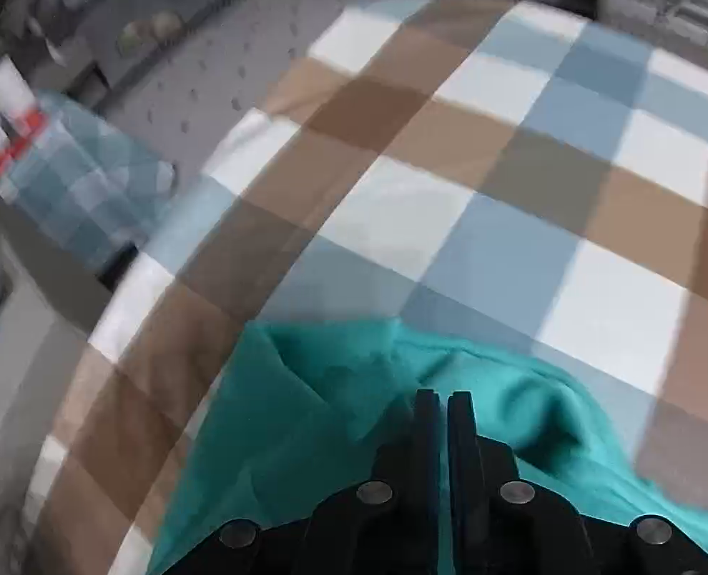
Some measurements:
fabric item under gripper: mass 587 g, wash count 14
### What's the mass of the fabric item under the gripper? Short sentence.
Its mass is 587 g.

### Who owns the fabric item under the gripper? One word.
Unknown

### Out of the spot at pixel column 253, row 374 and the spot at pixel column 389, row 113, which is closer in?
The spot at pixel column 253, row 374.

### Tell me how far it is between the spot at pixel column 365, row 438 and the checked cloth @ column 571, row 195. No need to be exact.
Approx. 158 millimeters.

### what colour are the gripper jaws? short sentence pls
The gripper jaws are black.

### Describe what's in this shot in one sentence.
A black two-jaw gripper is over a bunched teal fabric item lying on a surface covered with a brown, blue and white checked cloth.

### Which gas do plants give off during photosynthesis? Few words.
Oxygen gas

